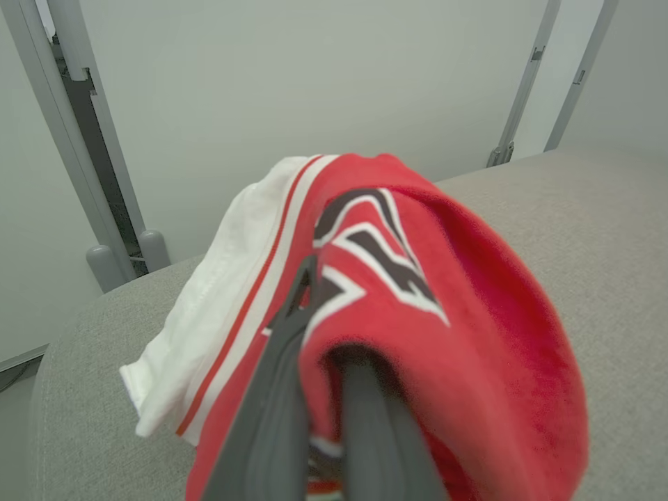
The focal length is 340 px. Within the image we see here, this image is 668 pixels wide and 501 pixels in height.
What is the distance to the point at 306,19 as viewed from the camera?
536mm

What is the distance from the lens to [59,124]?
0.434 m

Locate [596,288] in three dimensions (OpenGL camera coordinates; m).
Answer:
(0.257, -0.037, -0.330)

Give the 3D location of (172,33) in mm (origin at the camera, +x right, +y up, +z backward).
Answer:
(-221, 297, -448)

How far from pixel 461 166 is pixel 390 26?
53.9cm

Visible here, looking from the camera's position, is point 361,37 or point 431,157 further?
point 431,157

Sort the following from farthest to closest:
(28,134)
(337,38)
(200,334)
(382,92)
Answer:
(382,92) → (337,38) → (28,134) → (200,334)

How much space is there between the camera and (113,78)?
17.31 inches

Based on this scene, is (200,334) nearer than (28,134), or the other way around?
(200,334)

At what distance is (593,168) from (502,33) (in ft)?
1.422

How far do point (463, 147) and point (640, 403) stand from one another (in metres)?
0.882

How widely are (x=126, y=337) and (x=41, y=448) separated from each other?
93 millimetres

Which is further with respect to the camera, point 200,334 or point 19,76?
point 19,76

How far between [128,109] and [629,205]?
0.734 m

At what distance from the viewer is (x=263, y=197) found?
14.6 centimetres

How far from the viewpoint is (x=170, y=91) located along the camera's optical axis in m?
0.487

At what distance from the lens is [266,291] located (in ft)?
0.423

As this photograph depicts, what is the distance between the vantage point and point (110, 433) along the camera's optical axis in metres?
0.221

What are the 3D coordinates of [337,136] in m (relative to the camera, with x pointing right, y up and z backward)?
(0.006, 0.240, -0.708)

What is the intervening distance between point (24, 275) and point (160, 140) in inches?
11.70

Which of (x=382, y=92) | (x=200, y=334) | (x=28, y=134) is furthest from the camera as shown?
(x=382, y=92)

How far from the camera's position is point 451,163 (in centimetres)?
101.2

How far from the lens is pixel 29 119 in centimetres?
40.9
